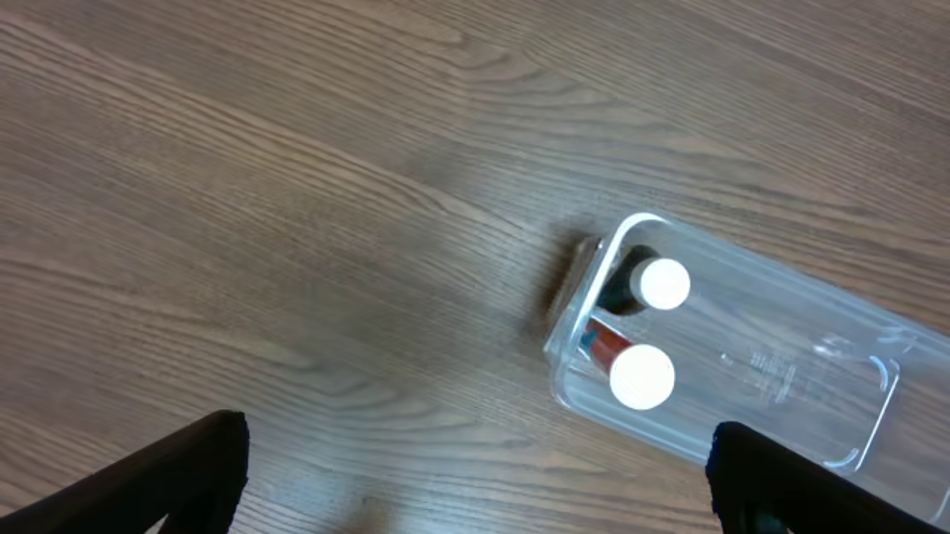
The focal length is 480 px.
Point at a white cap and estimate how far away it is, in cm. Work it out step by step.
Pixel: (641, 370)
Endpoints: (610, 376), (674, 376)
Apparent span = 674 - 610 = 64 px
True span: about 3.4 cm
Distance from the camera = focal length * true span / apparent span = 480 * 3.4 / 64 = 25.5 cm
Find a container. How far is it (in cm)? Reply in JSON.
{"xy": [803, 364], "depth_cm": 40.7}
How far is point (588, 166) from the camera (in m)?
0.390
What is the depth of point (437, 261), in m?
0.385
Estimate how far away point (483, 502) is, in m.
0.395
